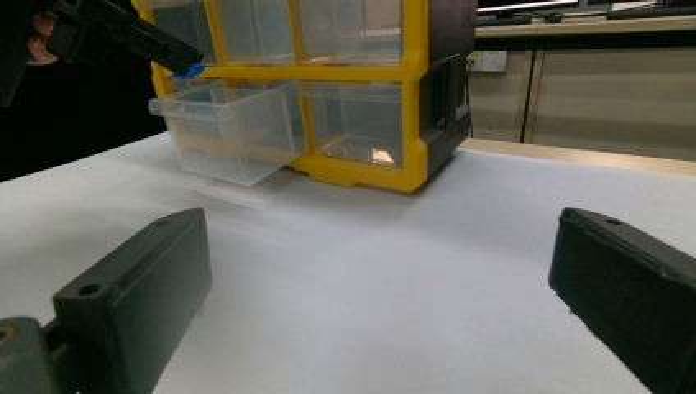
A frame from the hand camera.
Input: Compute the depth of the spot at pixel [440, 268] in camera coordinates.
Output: The spot at pixel [440, 268] sits about 0.247 metres away.
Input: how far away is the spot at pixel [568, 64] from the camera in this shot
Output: The camera is 1.299 metres from the spot at pixel [568, 64].
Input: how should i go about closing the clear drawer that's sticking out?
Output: push its front gently, straight in
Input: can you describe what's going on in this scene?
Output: a yellow and black storage unit with clear drawers stands on a white surface, and one of its lower drawers is pulled out. two dark gripper fingers are open in the foreground, and another dark tool with a bit of blue at its tip reaches in from the upper left. there's a beige panel and a desk edge in the background.
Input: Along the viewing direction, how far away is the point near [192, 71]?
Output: Around 0.276 metres.
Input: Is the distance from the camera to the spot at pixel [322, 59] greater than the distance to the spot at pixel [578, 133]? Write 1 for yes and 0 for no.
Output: 0
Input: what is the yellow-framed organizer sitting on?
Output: a white tabletop
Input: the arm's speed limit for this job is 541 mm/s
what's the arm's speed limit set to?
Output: 541 mm/s
